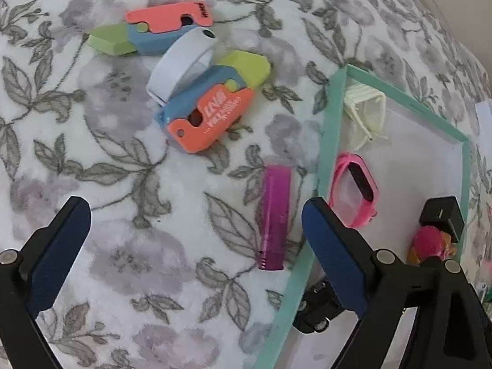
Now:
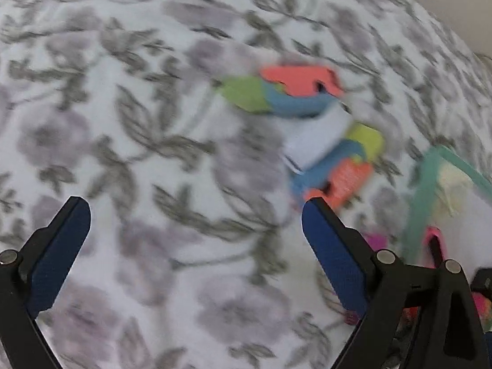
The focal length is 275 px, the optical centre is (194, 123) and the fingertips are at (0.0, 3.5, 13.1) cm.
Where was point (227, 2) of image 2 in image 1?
out of view
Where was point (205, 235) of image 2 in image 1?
[82, 181]
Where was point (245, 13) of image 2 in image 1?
out of view
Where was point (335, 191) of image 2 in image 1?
[207, 119]
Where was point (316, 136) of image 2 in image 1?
[175, 64]
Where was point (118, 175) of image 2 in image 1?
[5, 136]
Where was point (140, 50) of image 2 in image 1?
[21, 21]
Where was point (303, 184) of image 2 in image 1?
[165, 115]
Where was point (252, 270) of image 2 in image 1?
[135, 214]
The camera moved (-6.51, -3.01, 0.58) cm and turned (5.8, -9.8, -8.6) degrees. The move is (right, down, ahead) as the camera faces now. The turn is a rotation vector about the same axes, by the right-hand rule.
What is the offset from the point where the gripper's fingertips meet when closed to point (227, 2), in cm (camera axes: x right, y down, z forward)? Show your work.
In image 1: out of view, so can't triangulate
Depth: about 27.5 cm
Right of the camera: about 3.5 cm
Down from the camera: about -13.1 cm
From the fingertips = (right, down, depth) - fingertips = (3.5, -13.1, 27.5) - (0.0, 3.5, 13.1) = (3.5, -16.6, 14.4) cm
Is that point where the fingertips would close? no
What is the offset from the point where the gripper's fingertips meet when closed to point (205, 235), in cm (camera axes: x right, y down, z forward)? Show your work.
In image 1: (82, 181)
Lens distortion: too large to triangulate
Depth: about 19.0 cm
Right of the camera: about 0.8 cm
Down from the camera: about 8.2 cm
From the fingertips = (right, down, depth) - fingertips = (0.8, 8.2, 19.0) - (0.0, 3.5, 13.1) = (0.8, 4.7, 5.9) cm
Is that point where the fingertips would close? no
